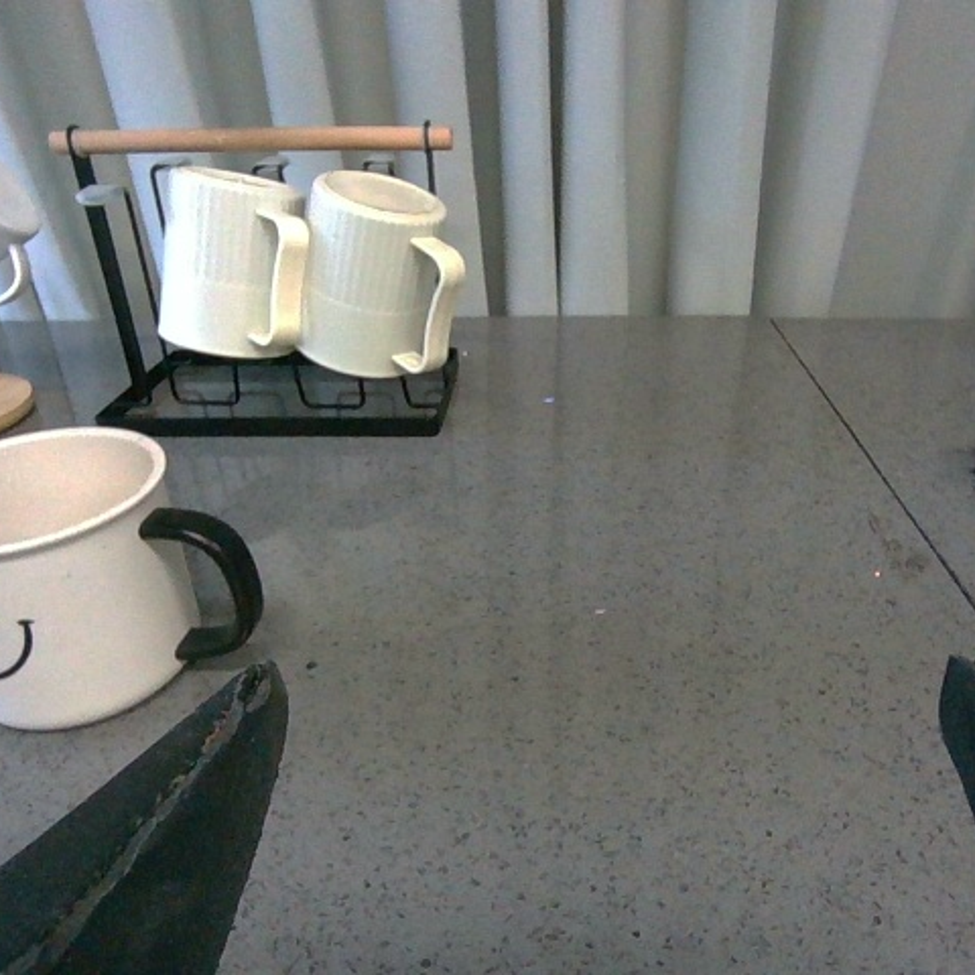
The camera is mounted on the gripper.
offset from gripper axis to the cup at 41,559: Left 16.7 cm, then down 8.1 cm
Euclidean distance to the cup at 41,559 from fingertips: 23.4 cm
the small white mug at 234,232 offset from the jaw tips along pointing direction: 39.3 cm
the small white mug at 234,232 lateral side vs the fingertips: Left
